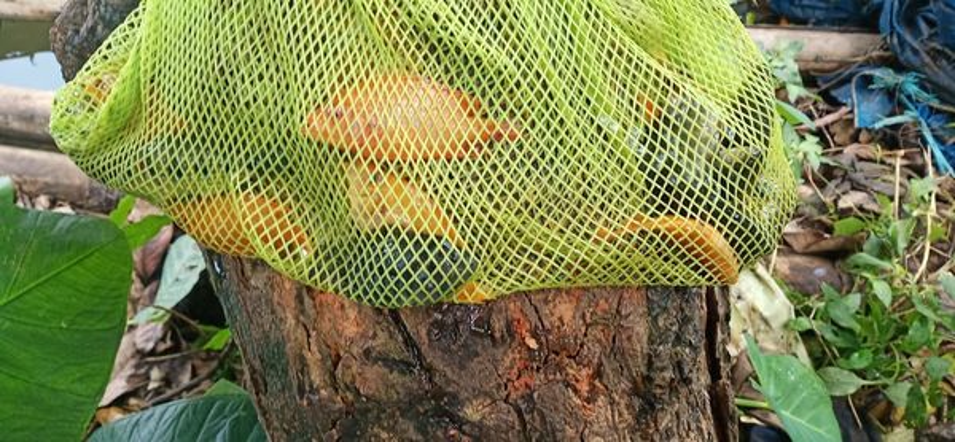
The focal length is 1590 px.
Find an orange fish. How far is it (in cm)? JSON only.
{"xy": [405, 121], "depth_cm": 81.7}
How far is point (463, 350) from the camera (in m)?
0.860
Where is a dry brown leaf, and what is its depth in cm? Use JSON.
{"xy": [817, 239], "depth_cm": 133.6}
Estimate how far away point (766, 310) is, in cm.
119.3
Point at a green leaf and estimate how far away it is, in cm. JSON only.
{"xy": [175, 279], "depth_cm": 128.1}
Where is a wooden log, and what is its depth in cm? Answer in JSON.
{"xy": [822, 45], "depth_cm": 159.2}
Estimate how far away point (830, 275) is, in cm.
130.7
